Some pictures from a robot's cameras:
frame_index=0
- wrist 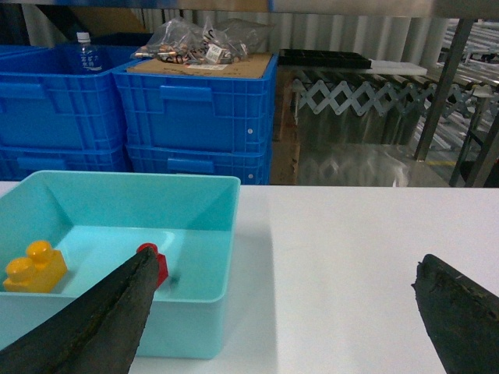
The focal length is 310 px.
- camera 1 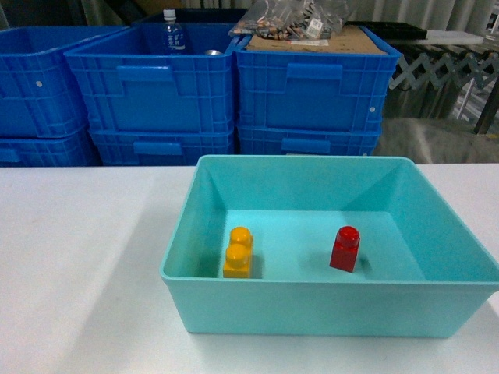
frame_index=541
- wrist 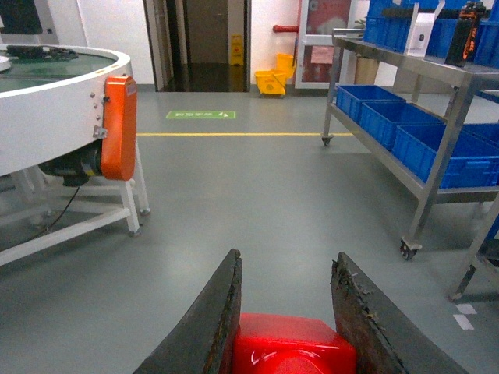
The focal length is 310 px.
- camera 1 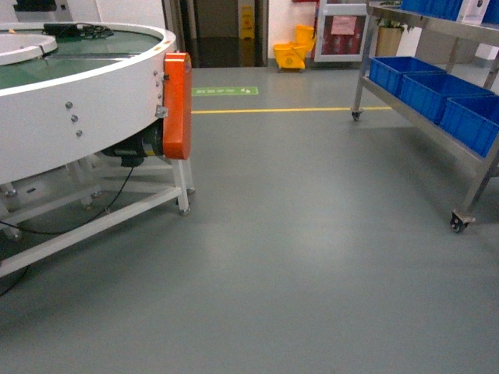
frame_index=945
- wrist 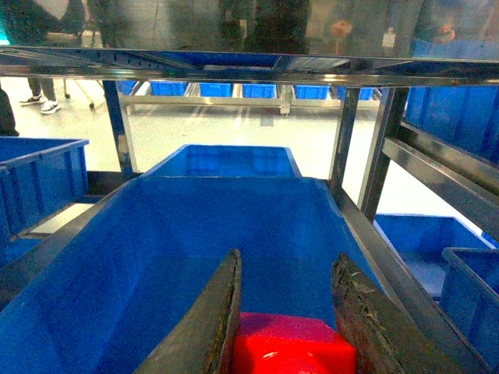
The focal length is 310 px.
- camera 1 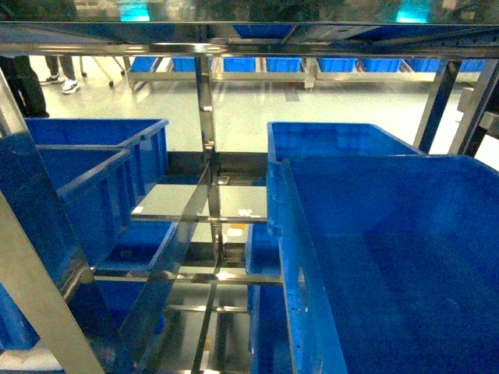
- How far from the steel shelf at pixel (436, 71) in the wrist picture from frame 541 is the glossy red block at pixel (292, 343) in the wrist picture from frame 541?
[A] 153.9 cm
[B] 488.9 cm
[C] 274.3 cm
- [A] 153.9 cm
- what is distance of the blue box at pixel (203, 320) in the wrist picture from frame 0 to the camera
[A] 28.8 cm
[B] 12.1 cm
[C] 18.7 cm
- [A] 28.8 cm
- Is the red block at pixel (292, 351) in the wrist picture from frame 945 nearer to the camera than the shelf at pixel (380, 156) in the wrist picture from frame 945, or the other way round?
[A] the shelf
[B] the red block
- [B] the red block
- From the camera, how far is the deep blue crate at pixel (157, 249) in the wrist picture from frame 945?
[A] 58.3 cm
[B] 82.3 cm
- [A] 58.3 cm
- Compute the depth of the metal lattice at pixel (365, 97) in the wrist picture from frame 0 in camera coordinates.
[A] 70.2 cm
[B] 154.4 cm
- [B] 154.4 cm
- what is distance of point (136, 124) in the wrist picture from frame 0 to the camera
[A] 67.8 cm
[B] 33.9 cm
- [A] 67.8 cm
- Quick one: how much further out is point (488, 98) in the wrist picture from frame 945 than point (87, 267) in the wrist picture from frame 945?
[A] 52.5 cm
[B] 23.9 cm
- [B] 23.9 cm
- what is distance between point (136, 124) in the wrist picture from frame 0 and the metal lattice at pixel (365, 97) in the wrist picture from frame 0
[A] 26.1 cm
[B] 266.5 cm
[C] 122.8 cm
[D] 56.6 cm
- [C] 122.8 cm
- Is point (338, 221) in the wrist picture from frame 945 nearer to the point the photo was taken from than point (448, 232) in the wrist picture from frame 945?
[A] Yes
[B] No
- [A] Yes
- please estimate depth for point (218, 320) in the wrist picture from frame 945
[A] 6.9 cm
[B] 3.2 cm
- [A] 6.9 cm
